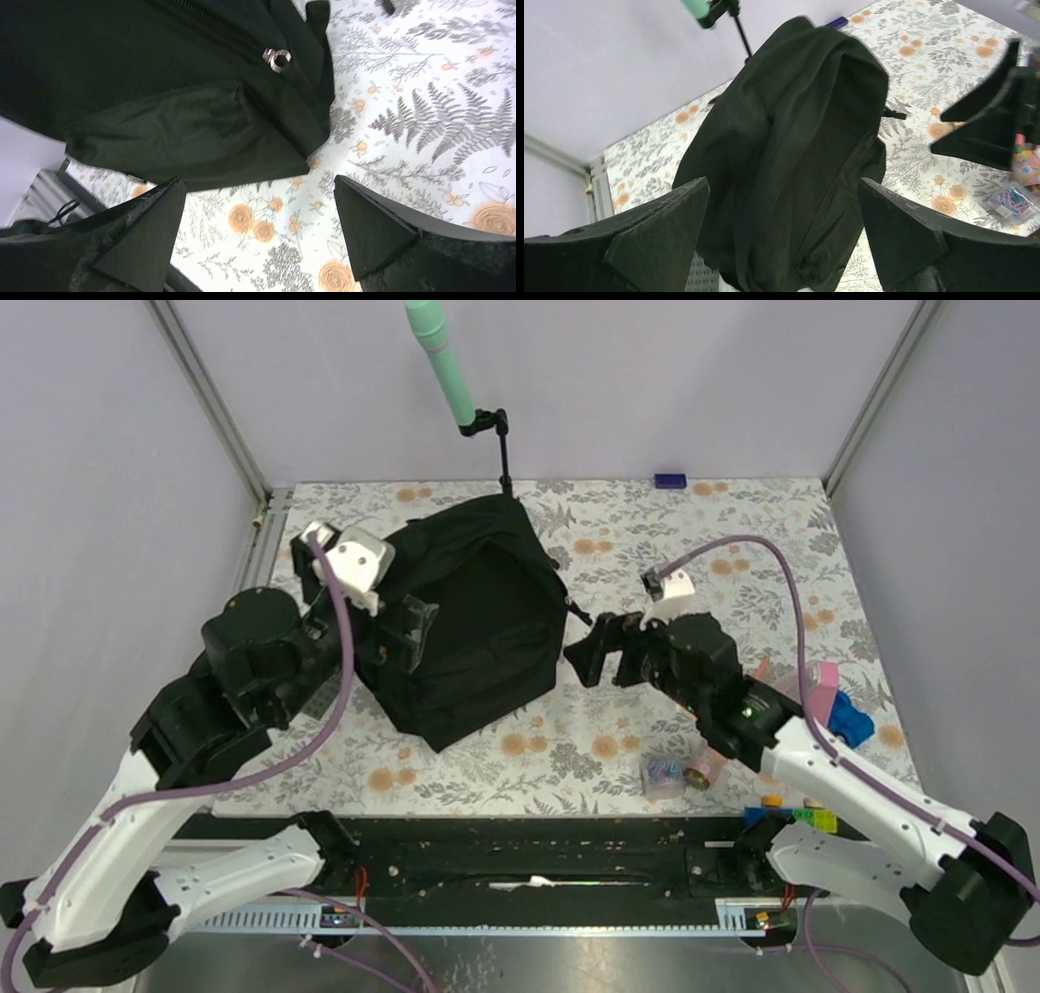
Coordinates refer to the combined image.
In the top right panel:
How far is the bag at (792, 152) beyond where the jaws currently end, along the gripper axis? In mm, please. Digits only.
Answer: 34
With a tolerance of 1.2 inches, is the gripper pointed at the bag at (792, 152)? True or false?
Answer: true
